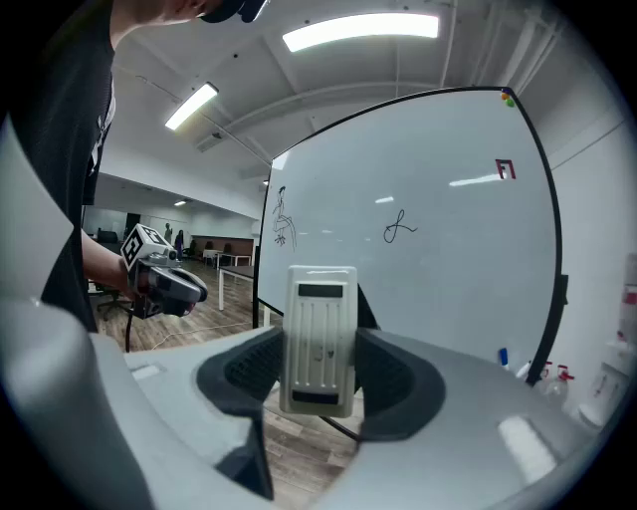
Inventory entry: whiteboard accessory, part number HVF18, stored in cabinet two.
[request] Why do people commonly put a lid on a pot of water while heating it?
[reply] To retain heat and boil it sooner.
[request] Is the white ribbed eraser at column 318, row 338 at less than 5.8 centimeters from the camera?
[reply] No
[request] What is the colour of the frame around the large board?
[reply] The frame around the board is black.
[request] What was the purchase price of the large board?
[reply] The photo cannot show its price.
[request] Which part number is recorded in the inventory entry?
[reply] HVF18
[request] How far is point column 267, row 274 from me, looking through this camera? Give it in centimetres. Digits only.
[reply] 82
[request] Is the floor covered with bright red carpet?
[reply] No, it has a wood-look surface.
